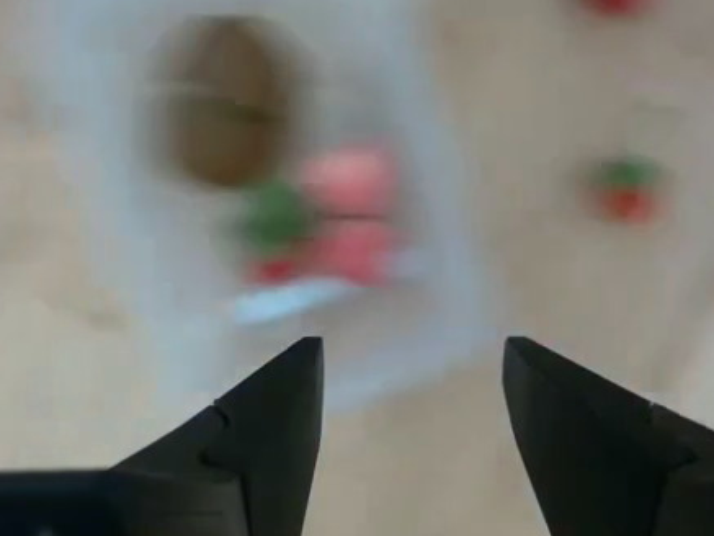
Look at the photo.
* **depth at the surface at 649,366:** 0.244 m
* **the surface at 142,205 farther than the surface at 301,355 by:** 0.143 m
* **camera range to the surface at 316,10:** 0.232 m
